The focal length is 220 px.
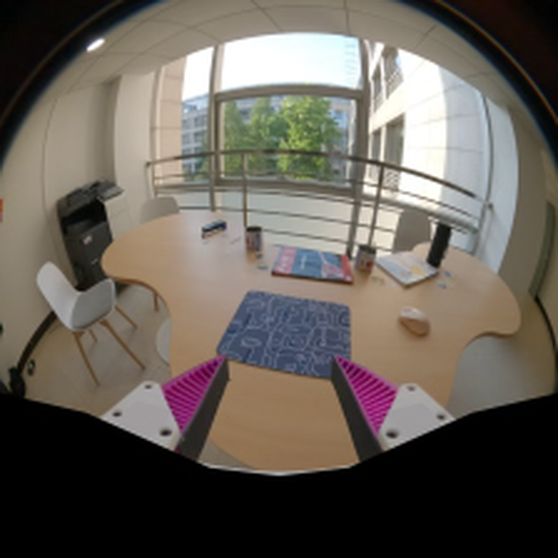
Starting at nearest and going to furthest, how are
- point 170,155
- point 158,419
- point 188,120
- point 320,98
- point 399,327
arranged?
point 158,419
point 399,327
point 320,98
point 188,120
point 170,155

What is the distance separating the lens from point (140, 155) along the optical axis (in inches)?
75.46

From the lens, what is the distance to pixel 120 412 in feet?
0.205

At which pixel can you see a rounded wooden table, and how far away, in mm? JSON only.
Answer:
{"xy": [175, 287], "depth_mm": 664}

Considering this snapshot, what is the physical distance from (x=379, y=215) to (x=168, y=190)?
99.26 inches

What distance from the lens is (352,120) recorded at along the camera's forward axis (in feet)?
5.014

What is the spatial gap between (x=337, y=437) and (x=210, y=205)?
2.500m

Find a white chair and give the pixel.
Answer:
(80, 305)

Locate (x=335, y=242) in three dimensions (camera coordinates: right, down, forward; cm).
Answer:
(57.8, -36.8, 219.6)

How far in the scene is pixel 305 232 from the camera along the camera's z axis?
2.230 meters

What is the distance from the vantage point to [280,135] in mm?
1776

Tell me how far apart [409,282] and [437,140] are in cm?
297.1

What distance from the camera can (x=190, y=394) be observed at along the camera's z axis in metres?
0.098

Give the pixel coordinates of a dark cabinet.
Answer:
(90, 232)

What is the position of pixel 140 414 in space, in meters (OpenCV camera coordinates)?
(-0.061, 0.060, 0.066)

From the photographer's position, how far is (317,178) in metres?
1.922

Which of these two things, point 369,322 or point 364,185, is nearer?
point 369,322

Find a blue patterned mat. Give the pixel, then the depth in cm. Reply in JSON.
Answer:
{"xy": [285, 332], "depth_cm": 52.3}

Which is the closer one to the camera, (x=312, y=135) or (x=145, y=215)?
(x=145, y=215)

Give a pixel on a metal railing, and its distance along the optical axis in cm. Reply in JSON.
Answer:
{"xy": [262, 175], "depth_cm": 202.7}

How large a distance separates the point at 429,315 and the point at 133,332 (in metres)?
1.846

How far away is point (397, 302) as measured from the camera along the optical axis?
62.4 centimetres
